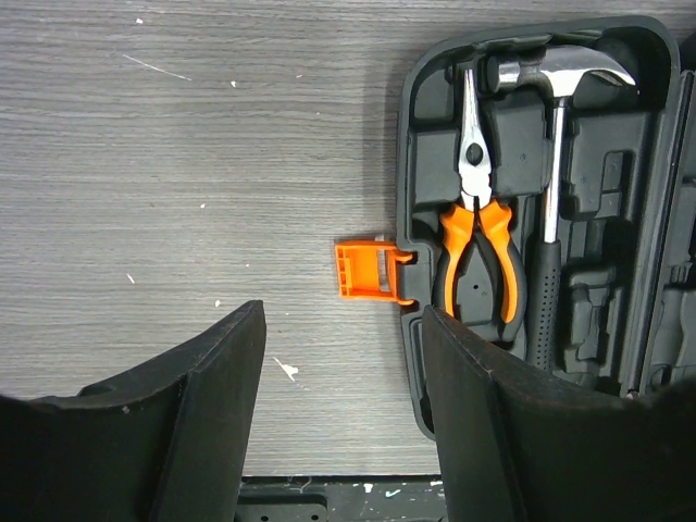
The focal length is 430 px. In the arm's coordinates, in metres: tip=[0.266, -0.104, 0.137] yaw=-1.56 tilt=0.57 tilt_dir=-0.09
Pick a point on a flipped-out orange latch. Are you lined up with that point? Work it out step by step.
Flipped-out orange latch: at (363, 261)
Where the gripper would land: (328, 230)
Error right in the picture ≈ 0.022 m
Error up in the picture ≈ -0.018 m
Picture right, in the arm's axes = (cos(yaw), sin(yaw)) = (cos(-1.56), sin(-1.56)) = (0.011, -1.000)
Picture up, in the arm's axes = (-sin(yaw), cos(yaw)) = (1.000, 0.011)
Move = error right × picture right + error up × picture up = 0.022 × (0.011, -1.000) + (-0.018) × (1.000, 0.011) = (-0.018, -0.022) m
Goal = tip + move = (0.266, -0.104) + (-0.018, -0.022) = (0.248, -0.126) m
Distance to move = √((-0.018)² + (-0.022)²) = 0.028 m
Lined up (within 0.02 m)? 0.028 ≥ 0.02, so no
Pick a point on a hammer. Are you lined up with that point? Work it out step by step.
Hammer: at (555, 70)
Where the gripper would land: (328, 230)
Error right in the picture ≈ 0.114 m
Error up in the picture ≈ 0.092 m
Picture right, in the arm's axes = (cos(yaw), sin(yaw)) = (cos(-1.56), sin(-1.56)) = (0.011, -1.000)
Picture up, in the arm's axes = (-sin(yaw), cos(yaw)) = (1.000, 0.011)
Move = error right × picture right + error up × picture up = 0.114 × (0.011, -1.000) + 0.092 × (1.000, 0.011) = (0.093, -0.113) m
Goal = tip + move = (0.266, -0.104) + (0.093, -0.113) = (0.359, -0.217) m
Distance to move = √(0.093² + (-0.113)²) = 0.146 m
Lined up (within 0.02 m)? 0.146 ≥ 0.02, so no
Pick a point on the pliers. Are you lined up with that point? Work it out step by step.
Pliers: at (474, 169)
Where the gripper would land: (328, 230)
Error right in the picture ≈ 0.079 m
Error up in the picture ≈ 0.041 m
Picture right, in the arm's axes = (cos(yaw), sin(yaw)) = (cos(-1.56), sin(-1.56)) = (0.011, -1.000)
Picture up, in the arm's axes = (-sin(yaw), cos(yaw)) = (1.000, 0.011)
Move = error right × picture right + error up × picture up = 0.079 × (0.011, -1.000) + 0.041 × (1.000, 0.011) = (0.042, -0.079) m
Goal = tip + move = (0.266, -0.104) + (0.042, -0.079) = (0.308, -0.183) m
Distance to move = √(0.042² + (-0.079)²) = 0.089 m
Lined up (within 0.02 m)? 0.089 ≥ 0.02, so no
